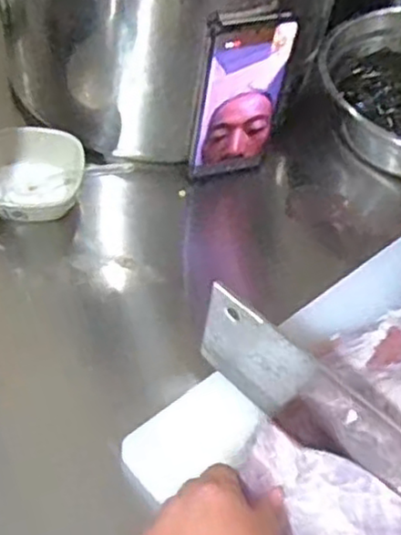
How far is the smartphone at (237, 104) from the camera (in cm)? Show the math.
Edge pixels: (253, 11), (230, 172)
Real size parallel to the image plane ~ 14.8 cm
Size in pixels = sqrt((253 - 230)**2 + (172 - 11)**2) = 163 px
Focal length ~ 690 px
Depth = focal length * real size / size in pixels = 690 * 14.8 / 163 = 62.7 cm
